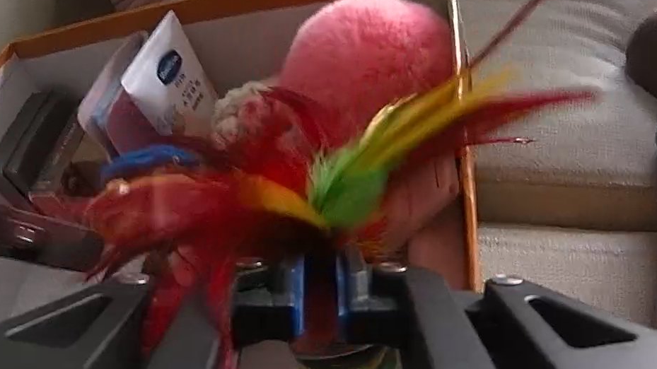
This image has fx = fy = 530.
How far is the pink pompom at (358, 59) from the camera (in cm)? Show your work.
Real size ≈ 6.4 cm
Edges: (303, 94), (434, 12)
Size in the image = √((434 - 303)² + (94 - 12)²) = 155 px
Distance = focal length × real size / size in the image = 530 × 6.4 / 155 = 21.9 cm
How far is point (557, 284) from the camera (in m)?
0.242
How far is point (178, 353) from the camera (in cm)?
6.5
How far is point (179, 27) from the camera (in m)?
0.270
